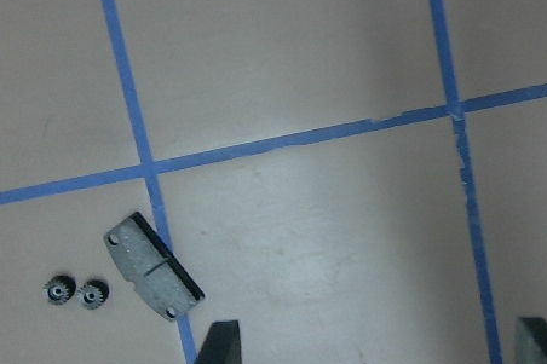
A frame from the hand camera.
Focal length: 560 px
From this vantage point, how far off is the small black toothed bearing gear seen at [61, 287]?
45.0 cm.
If I wanted my jaws lined up with the small black toothed bearing gear seen at [61, 287], how far would I slide sideways?
23.2 cm left, more or less.
